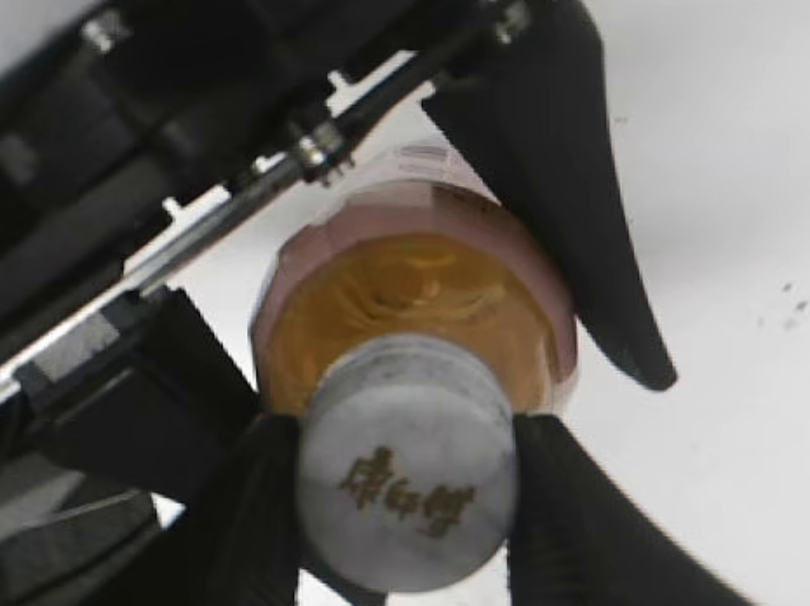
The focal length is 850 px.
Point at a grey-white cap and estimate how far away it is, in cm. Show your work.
Location: (406, 467)
Edge pixels: (406, 335), (406, 591)
Size in the image = 591 - 335 = 256 px
True size ≈ 3.4 cm
Depth = focal length · true size / size in the image = 850 · 3.4 / 256 = 11.3 cm
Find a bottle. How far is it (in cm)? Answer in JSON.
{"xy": [415, 319], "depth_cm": 14.0}
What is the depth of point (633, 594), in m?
0.076
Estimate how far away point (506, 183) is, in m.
0.158
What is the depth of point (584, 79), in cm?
13.7
